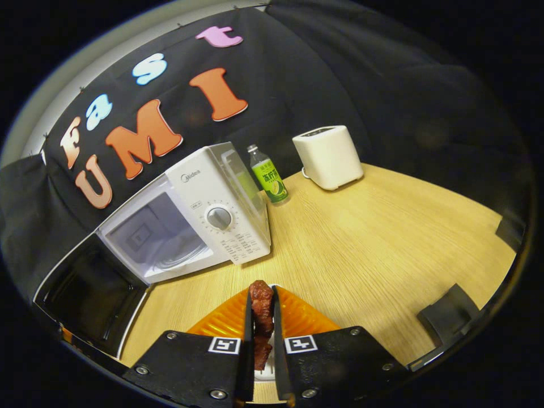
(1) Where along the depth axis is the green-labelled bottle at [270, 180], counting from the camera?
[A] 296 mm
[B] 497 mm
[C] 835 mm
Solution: [B] 497 mm
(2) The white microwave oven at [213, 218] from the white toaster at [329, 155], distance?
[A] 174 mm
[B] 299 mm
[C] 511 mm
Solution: [B] 299 mm
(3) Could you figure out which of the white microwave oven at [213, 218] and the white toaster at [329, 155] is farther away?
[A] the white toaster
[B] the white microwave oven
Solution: [A] the white toaster
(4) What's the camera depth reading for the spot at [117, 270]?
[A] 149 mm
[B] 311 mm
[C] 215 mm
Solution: [B] 311 mm
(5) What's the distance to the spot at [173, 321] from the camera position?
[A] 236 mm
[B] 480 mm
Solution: [A] 236 mm
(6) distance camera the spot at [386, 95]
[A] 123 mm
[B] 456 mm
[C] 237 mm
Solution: [B] 456 mm
